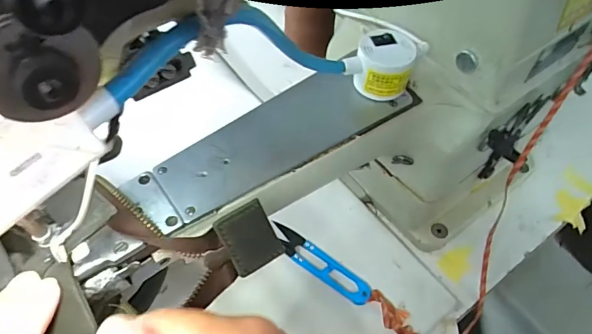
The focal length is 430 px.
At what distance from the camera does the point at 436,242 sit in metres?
0.396

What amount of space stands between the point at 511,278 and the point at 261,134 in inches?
19.22

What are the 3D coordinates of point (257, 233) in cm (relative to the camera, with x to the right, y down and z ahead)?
(-2.0, 3.5, 22.8)

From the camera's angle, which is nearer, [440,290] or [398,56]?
[398,56]

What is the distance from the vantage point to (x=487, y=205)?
41.2cm

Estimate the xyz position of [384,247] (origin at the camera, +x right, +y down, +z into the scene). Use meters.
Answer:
(0.076, 0.068, 0.369)

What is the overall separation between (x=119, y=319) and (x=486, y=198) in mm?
346

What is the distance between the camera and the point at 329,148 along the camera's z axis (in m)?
0.268

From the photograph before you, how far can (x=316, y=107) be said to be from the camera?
281 millimetres

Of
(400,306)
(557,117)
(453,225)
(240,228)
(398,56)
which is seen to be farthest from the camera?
(557,117)

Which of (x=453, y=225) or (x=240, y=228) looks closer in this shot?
(x=240, y=228)

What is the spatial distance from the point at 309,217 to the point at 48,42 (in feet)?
1.008

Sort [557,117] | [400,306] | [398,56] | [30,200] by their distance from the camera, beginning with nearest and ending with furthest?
[30,200]
[398,56]
[400,306]
[557,117]

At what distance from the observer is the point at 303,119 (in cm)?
27.5

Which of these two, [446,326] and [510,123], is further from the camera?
[446,326]

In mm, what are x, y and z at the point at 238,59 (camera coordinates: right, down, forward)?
(-70, -129, 519)

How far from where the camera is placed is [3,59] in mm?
94

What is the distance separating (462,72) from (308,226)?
18.1 centimetres

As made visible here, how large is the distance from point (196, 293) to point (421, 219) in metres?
0.228

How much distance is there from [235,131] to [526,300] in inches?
19.92

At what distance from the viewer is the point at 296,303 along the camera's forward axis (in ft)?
1.105

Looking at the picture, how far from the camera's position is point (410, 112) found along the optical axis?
0.944 feet

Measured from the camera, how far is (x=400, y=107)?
28.5 centimetres
